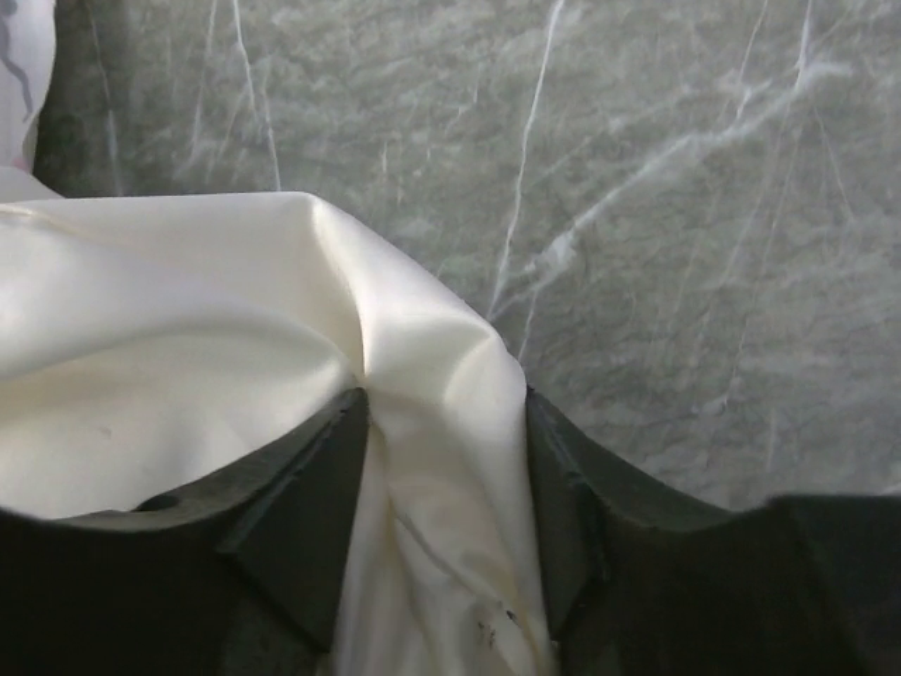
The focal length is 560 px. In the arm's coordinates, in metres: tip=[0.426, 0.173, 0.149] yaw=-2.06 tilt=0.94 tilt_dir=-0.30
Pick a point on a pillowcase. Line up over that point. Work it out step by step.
Pillowcase: at (424, 352)
Going straight down, the gripper lands at: (442, 403)
Error right in the picture ≈ -0.004 m
Error up in the picture ≈ 0.014 m
Picture right, in the arm's axes = (cos(yaw), sin(yaw)) = (cos(-2.06), sin(-2.06)) = (-0.470, -0.883)
Picture up, in the arm's axes = (-sin(yaw), cos(yaw)) = (0.883, -0.470)
Move = error right × picture right + error up × picture up = -0.004 × (-0.470, -0.883) + 0.014 × (0.883, -0.470) = (0.014, -0.003) m
Goal = tip + move = (0.426, 0.173) + (0.014, -0.003) = (0.440, 0.170) m
Length of the move = √(0.014² + (-0.003)²) = 0.014 m
Lined up before the move (within 0.02 m)? 0.014 < 0.02, so yes
